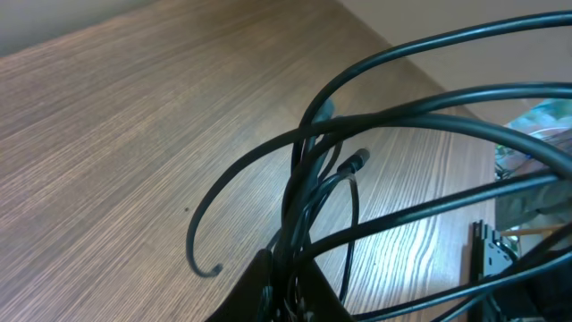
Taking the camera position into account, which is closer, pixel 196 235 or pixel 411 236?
pixel 196 235

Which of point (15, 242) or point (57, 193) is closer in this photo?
point (15, 242)

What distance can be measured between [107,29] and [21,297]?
36.9 centimetres

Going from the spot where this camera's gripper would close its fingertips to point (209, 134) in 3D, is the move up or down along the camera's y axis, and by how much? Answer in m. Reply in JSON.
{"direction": "up", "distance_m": 0.073}

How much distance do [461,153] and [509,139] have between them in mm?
716

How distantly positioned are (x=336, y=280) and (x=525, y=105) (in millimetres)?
756

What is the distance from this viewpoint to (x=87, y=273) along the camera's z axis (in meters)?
0.28

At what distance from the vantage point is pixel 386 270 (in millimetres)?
435

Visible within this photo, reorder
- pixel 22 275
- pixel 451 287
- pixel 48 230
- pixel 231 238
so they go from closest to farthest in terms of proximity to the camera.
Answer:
pixel 22 275 < pixel 48 230 < pixel 231 238 < pixel 451 287

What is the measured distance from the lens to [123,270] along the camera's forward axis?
29.7 centimetres

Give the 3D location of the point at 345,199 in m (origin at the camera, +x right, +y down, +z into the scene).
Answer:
(0.095, 0.060, 0.469)

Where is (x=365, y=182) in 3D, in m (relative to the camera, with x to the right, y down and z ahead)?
(0.137, 0.035, 0.506)

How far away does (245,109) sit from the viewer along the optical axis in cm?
47.2

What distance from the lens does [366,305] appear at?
0.39 meters

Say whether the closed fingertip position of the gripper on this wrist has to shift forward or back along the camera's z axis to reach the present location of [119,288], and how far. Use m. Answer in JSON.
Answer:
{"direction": "forward", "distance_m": 0.192}

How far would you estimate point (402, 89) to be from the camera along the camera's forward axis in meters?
0.72

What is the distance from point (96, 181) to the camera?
0.33 m

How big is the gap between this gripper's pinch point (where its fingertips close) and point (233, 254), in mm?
276

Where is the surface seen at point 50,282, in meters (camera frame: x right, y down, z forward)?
(-0.221, 0.113, 0.268)

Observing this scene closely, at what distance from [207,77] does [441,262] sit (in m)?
0.50

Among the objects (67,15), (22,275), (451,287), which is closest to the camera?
(22,275)

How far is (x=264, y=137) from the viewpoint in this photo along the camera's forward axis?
18.16 inches

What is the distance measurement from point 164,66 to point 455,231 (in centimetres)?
58.7

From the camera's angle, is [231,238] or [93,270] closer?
[93,270]

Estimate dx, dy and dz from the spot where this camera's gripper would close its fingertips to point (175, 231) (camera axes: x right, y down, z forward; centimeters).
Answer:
(-12.8, 4.7, 24.1)

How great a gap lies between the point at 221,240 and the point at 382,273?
246 millimetres

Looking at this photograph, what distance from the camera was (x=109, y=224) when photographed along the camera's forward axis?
0.31 meters
